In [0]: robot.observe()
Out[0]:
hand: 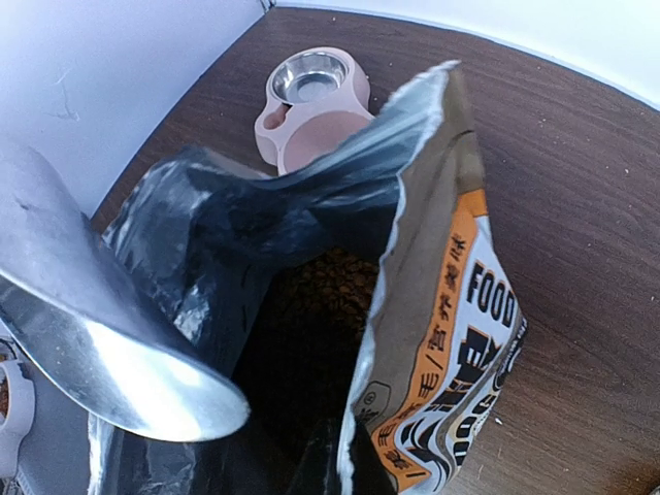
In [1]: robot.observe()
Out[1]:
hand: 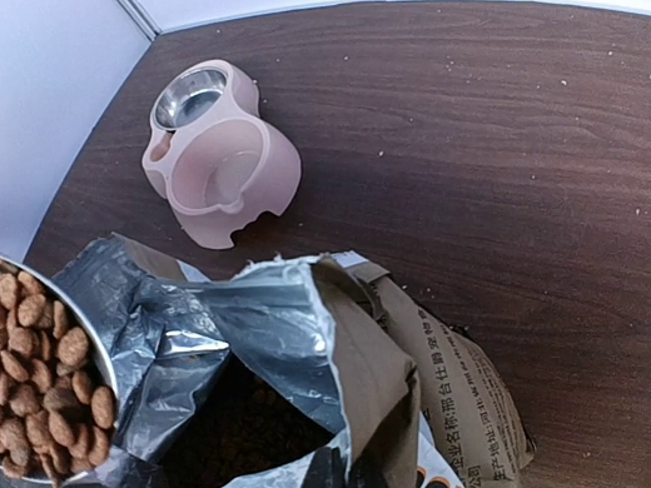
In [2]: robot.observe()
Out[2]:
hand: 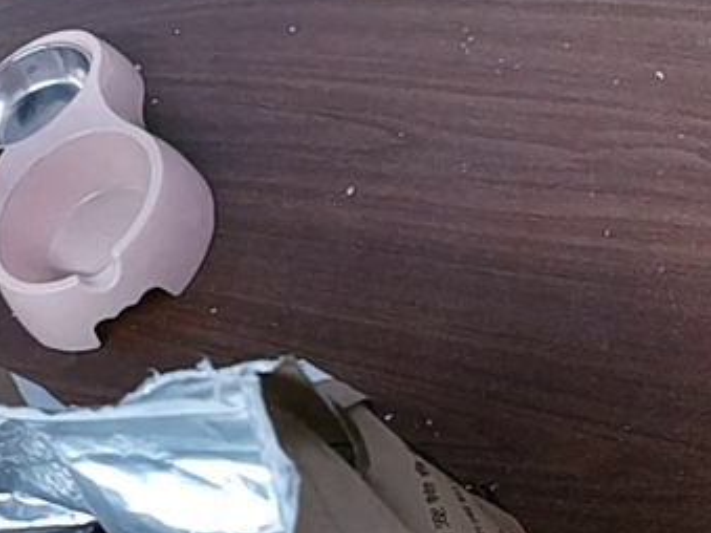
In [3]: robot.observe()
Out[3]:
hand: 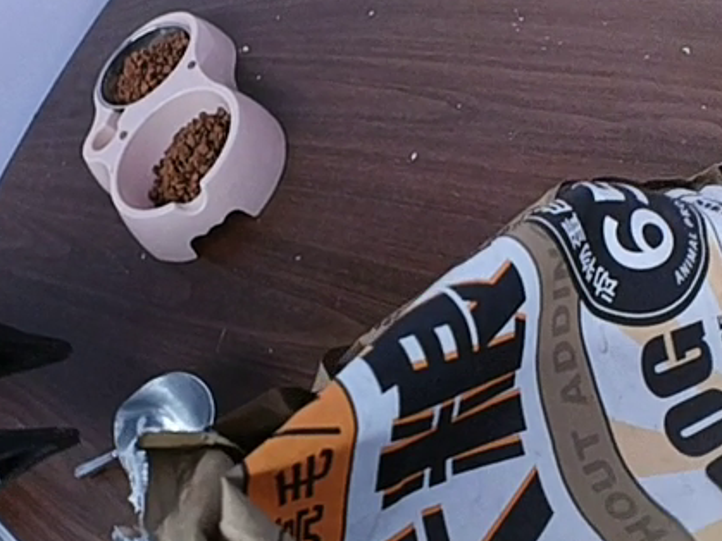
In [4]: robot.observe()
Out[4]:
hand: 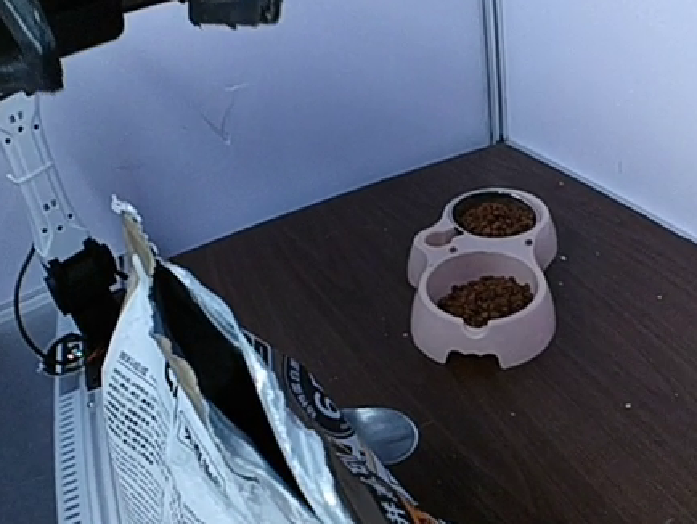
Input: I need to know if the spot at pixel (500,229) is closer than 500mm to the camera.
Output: Nope
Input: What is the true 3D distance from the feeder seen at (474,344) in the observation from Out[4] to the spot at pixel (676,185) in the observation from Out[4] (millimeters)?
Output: 418
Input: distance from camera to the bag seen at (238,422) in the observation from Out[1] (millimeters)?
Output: 200
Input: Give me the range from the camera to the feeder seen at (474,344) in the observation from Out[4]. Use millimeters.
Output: 520
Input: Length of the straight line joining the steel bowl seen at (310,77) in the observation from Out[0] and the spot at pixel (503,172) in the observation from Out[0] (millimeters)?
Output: 327
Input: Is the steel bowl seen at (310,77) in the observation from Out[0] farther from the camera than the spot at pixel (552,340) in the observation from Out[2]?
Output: Yep
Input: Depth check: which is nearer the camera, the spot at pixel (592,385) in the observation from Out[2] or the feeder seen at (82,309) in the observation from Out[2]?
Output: spot at pixel (592,385) in the observation from Out[2]
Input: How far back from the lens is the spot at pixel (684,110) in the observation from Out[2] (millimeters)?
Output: 425
